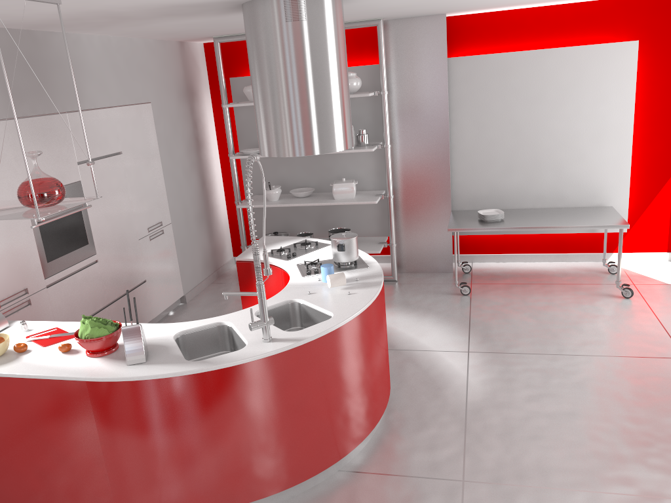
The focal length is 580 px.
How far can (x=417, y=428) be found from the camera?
3.59m

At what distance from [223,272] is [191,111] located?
1.88 metres

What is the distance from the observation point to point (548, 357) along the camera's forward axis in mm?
4305

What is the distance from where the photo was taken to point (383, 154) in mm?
6099

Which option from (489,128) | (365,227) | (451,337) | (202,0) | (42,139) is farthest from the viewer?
(365,227)

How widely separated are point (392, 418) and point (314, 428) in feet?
2.76

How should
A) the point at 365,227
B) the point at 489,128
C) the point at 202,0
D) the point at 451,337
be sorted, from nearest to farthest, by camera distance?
the point at 202,0 → the point at 451,337 → the point at 489,128 → the point at 365,227

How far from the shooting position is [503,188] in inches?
233

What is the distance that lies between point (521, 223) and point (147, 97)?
366 cm

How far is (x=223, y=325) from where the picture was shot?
10.5ft

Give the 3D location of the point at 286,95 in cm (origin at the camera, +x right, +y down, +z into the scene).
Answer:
(-30, -97, 359)

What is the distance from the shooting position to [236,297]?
6086 mm

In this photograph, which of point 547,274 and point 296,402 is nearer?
point 296,402

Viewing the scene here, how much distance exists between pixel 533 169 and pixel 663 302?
1.70m

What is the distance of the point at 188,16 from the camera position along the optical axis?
400cm

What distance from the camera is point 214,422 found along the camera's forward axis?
9.09 feet

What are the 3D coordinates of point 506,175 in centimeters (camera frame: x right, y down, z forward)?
(173, -77, 587)

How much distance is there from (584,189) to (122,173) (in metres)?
4.36

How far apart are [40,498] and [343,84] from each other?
9.60 feet

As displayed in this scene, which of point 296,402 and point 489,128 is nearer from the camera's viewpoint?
point 296,402

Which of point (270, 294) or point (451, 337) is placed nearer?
point (270, 294)

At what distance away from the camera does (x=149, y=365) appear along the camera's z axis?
109 inches

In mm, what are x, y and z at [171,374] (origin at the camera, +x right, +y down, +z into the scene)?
(-753, 564, 2667)
